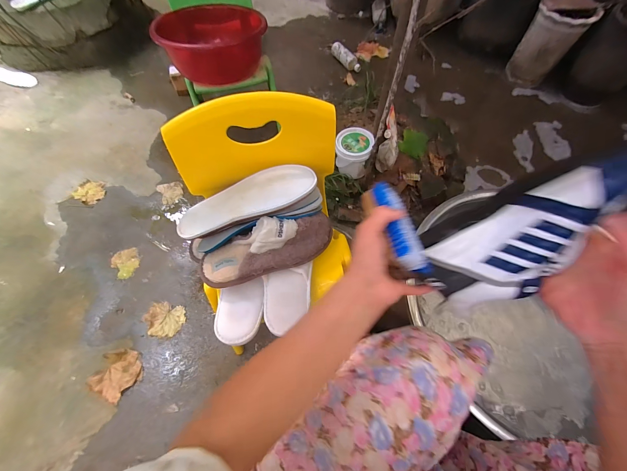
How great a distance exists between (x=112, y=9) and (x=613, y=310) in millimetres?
1831

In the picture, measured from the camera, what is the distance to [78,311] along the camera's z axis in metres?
0.756

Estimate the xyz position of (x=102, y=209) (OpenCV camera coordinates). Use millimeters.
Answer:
(-735, -90, 933)

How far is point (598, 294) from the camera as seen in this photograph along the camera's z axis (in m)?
0.262

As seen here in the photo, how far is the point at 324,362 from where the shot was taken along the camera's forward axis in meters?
0.266

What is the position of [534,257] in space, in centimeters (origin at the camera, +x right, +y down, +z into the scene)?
(23.4, 2.3, 28.4)

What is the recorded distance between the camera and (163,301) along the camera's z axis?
790 mm

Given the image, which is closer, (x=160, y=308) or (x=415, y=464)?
(x=415, y=464)

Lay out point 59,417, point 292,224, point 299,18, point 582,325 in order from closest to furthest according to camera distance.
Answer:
point 582,325 → point 292,224 → point 59,417 → point 299,18

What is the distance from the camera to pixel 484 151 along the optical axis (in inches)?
43.97

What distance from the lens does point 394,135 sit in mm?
833

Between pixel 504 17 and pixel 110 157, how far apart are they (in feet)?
5.546

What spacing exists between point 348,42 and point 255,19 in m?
0.744

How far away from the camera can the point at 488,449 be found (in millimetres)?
375

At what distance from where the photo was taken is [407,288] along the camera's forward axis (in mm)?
329

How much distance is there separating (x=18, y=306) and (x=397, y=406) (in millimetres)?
1031

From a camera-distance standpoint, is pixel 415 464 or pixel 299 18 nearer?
pixel 415 464

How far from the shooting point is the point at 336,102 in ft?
3.885

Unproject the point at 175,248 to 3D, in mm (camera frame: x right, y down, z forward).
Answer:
(-448, 41, 871)

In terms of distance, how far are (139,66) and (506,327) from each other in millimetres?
1787

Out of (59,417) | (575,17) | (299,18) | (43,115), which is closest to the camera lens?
(59,417)

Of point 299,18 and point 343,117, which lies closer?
point 343,117

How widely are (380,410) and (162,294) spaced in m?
0.728
